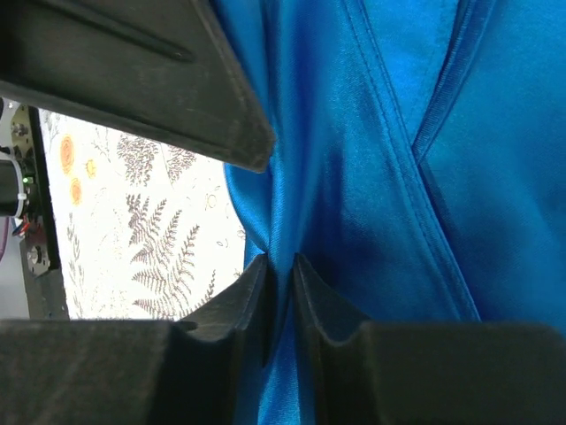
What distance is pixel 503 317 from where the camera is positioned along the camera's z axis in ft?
0.356

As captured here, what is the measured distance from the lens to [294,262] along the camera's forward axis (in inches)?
5.19

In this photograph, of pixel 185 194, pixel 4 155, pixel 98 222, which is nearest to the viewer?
pixel 185 194

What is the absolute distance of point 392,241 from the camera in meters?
0.128

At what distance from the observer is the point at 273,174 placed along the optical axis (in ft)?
0.460

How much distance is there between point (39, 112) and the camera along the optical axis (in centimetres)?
37.6

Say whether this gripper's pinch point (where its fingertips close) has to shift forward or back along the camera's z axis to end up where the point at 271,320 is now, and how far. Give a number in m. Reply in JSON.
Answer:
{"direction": "back", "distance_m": 0.024}

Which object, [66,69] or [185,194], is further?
[185,194]

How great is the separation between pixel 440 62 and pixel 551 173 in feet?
0.161

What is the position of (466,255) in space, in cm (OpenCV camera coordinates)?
(6.1, 1.3, 11.4)

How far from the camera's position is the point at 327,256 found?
0.474ft

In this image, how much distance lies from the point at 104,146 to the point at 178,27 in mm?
223

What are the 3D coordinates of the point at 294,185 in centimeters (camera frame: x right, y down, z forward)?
(0.4, -1.2, 13.9)

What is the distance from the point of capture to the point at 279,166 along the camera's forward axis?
13.7 centimetres

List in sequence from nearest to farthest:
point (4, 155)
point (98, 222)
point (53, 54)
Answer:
point (53, 54) → point (98, 222) → point (4, 155)

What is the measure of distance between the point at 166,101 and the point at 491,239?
0.348 ft

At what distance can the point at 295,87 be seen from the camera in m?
0.144

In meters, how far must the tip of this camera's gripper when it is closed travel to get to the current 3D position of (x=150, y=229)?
0.128

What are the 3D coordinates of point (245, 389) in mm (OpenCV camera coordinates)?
(-7, 33, 67)

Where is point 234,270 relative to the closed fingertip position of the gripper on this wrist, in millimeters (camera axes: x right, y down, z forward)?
(-25, 10, 39)

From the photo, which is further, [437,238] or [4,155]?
[4,155]

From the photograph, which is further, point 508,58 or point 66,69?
point 508,58

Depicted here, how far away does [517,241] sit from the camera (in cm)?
10.5

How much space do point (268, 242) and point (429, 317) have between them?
0.214 feet

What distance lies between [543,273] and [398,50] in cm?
8.7

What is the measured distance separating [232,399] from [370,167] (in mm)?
97

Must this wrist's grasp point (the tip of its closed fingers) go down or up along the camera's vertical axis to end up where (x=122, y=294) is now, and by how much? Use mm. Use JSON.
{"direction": "down", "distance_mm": 42}
